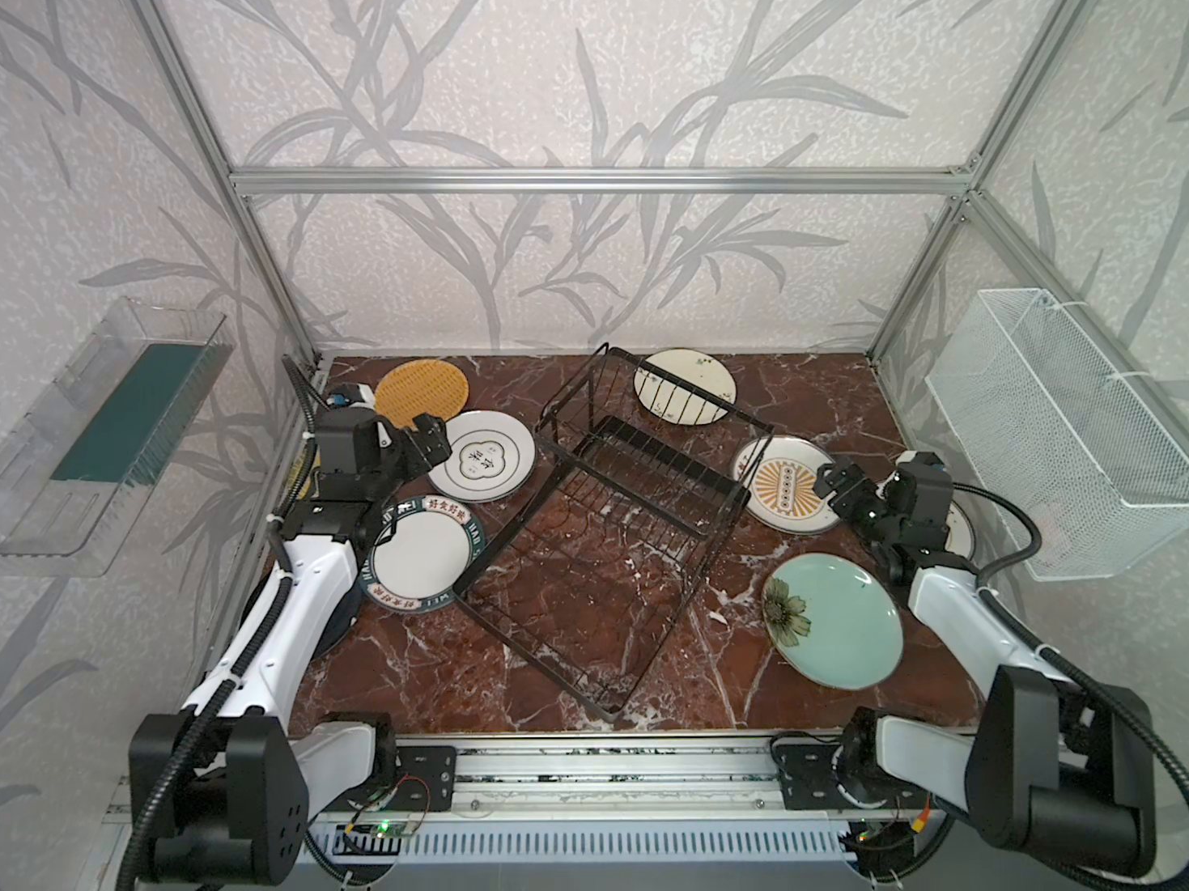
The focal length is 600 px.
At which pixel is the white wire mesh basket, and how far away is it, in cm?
(1086, 476), 63.9 cm
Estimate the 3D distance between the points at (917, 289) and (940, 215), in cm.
14.1
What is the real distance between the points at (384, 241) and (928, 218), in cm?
97.2
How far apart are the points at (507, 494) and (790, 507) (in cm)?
48.3
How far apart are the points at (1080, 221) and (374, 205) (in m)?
1.05
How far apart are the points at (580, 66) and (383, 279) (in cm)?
53.3
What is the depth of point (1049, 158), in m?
0.85
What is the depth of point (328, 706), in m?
0.82
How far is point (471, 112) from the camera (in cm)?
90.8
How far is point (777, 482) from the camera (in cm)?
104.5
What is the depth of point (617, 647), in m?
0.86
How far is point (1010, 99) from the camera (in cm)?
87.4
